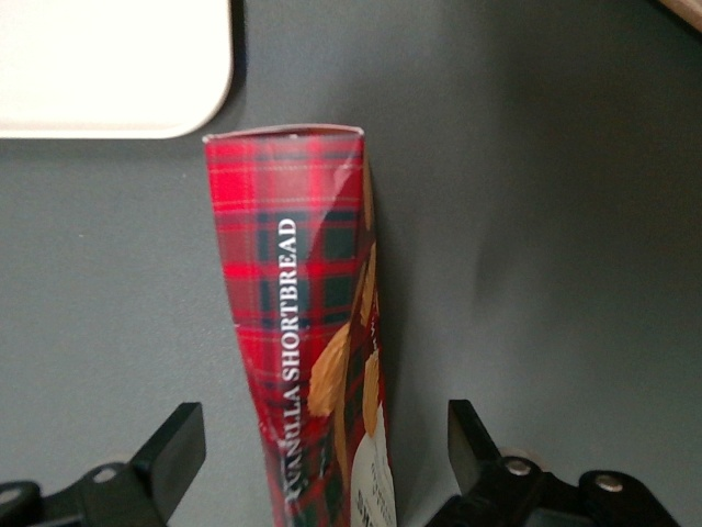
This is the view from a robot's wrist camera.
please estimate depth for pixel (555,264)
(a) 0.395 meters
(b) 0.212 meters
Answer: b
the depth at pixel (136,83)?
(a) 0.099 meters
(b) 0.194 meters
Answer: b
What's the z-distance of pixel (294,405) from the camera?
(a) 0.619 meters
(b) 0.108 meters
(c) 0.193 meters
(d) 0.346 meters
Answer: b
depth from camera for pixel (641,68)
(a) 0.119 meters
(b) 0.196 meters
Answer: b
What distance separates pixel (555,264) from pixel (641,68)?
(a) 0.059 meters
(b) 0.097 meters
(c) 0.036 meters
Answer: b
is pixel (117,296) further away than 0.49 meters from cam
(a) Yes
(b) No
Answer: b
Range to pixel (114,159)?
(a) 0.122 meters
(b) 0.204 meters
Answer: b
